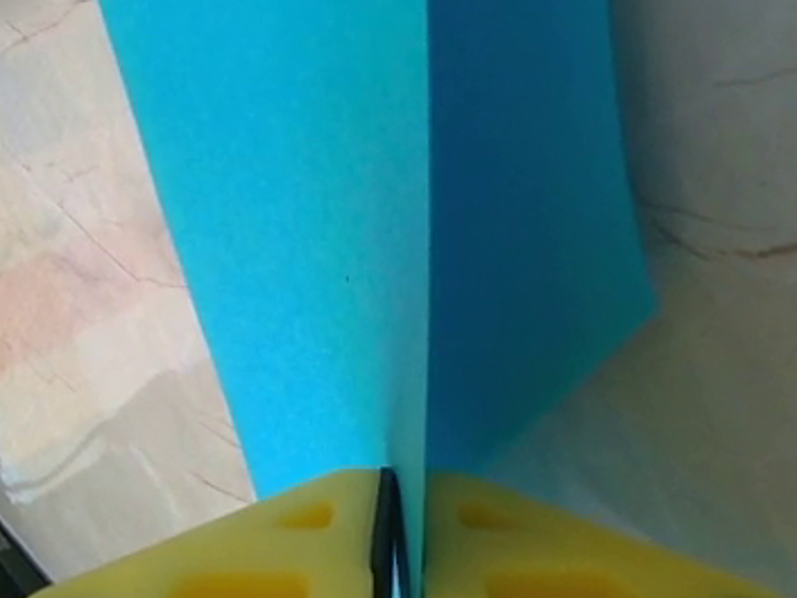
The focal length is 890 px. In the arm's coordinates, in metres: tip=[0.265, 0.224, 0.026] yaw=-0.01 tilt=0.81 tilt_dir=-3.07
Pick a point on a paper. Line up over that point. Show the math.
Paper: at (324, 16)
Spot straight below the gripper: (463, 458)
Error right in the picture ≈ -0.024 m
Error up in the picture ≈ 0.044 m
Picture right, in the arm's axes = (cos(yaw), sin(yaw)) = (cos(-0.01), sin(-0.01)) = (1.000, -0.010)
Picture up, in the arm's axes = (-sin(yaw), cos(yaw)) = (0.010, 1.000)
Move = error right · picture right + error up · picture up = -0.024 · (1.000, -0.010) + 0.044 · (0.010, 1.000) = (-0.024, 0.044) m
Target = tip + move = (0.265, 0.224) + (-0.024, 0.044) = (0.241, 0.268) m
Length of the move = √((-0.024)² + 0.044²) = 0.050 m
Lined up before the move (within 0.02 m)? 0.050 ≥ 0.02, so no
